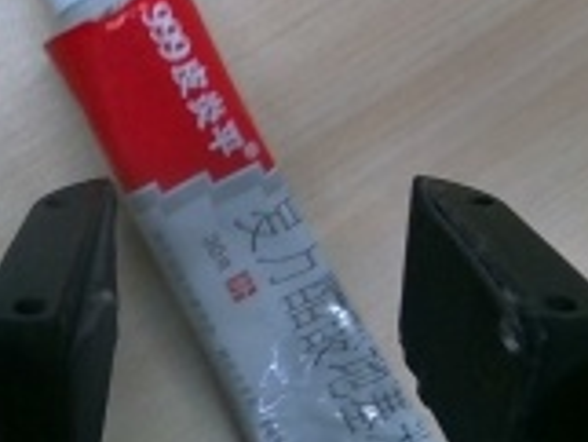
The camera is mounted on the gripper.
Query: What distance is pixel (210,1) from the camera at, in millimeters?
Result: It's roughly 124 mm from the lens.
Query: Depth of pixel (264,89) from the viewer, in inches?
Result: 5.0 in, roughly.
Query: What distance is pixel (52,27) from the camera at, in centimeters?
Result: Approximately 11.6 cm.
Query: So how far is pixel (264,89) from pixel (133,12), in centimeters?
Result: Straight line: 3.1 cm.
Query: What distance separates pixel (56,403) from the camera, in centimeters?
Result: Around 7.0 cm.
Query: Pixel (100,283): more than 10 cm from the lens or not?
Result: No
